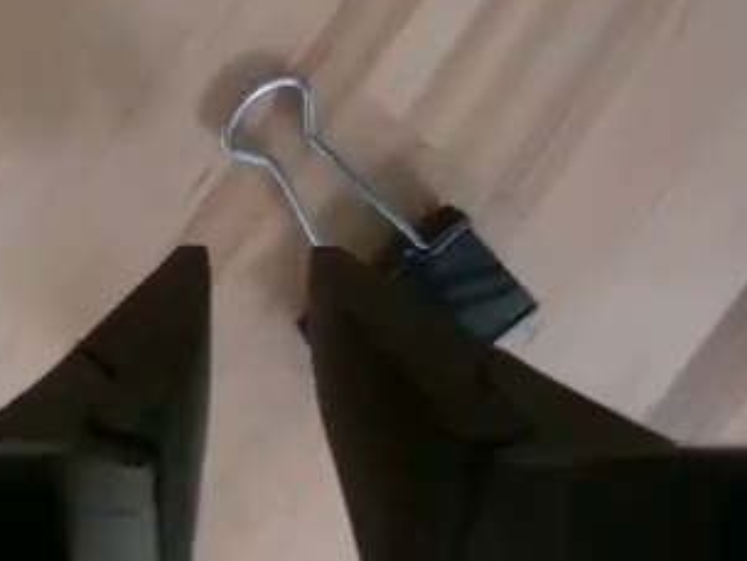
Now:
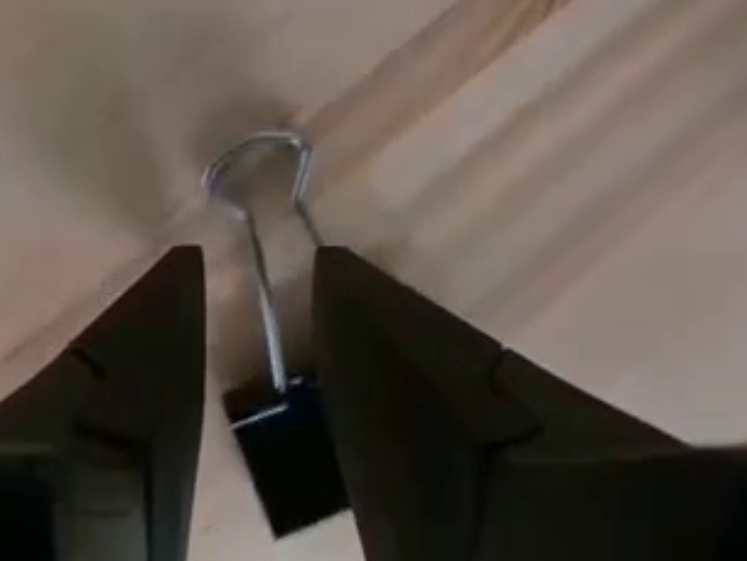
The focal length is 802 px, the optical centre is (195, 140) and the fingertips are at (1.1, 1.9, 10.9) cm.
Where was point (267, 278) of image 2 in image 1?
[304, 207]
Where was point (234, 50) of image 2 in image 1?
[215, 21]
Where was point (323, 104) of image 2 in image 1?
[310, 42]
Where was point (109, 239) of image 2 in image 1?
[156, 216]
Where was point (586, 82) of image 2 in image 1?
out of view
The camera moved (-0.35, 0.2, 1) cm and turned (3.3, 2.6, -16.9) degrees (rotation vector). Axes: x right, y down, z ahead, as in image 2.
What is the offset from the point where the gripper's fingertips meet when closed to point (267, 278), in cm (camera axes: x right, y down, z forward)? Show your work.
In image 1: (304, 207)
Lens distortion: small
With the camera's turn undone = (304, 207) rotated by (-3.3, -2.6, 16.9) degrees = (237, 276)
Shift in x = 237 - 267 = -30 px
Pixels from centre = 237 - 195 = 42 px
Depth = (focal length * move right - pixels from centre * move ahead) / shift = (802 * (-0.35) - 42 * 1) / (-30) = (-280.7 - 42) / (-30) = -322.7 / (-30) = 10.8 cm
Right of the camera = (x - centre x) * depth / focal length = (267 - 195) * 10.8 / 802 = 1.0 cm
Down from the camera = (y - centre y) * depth / focal length = (278 - 140) * 10.8 / 802 = 1.9 cm
Offset = (right, down, depth) - fingertips = (1.0, 1.9, 10.8) - (1.1, 1.9, 10.9) = (-0.1, 0.0, -0.1) cm
Would the fingertips close on that exact spot? yes
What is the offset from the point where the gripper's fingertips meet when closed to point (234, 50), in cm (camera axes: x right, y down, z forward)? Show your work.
In image 1: (215, 21)
Lens distortion: small
With the camera's turn undone = (215, 21) rotated by (-3.3, -2.6, 16.9) degrees = (206, 73)
Shift in x = 206 - 234 = -28 px
Pixels from centre = 206 - 195 = 11 px
Depth = (focal length * move right - pixels from centre * move ahead) / shift = (802 * (-0.35) - 11 * 1) / (-28) = (-280.7 - 11) / (-28) = -291.7 / (-28) = 10.4 cm
Right of the camera = (x - centre x) * depth / focal length = (234 - 195) * 10.4 / 802 = 0.5 cm
Down from the camera = (y - centre y) * depth / focal length = (50 - 140) * 10.4 / 802 = -1.2 cm
Offset = (right, down, depth) - fingertips = (0.5, -1.2, 10.4) - (1.1, 1.9, 10.9) = (-0.6, -3.1, -0.5) cm
Would the fingertips close on that exact spot? no
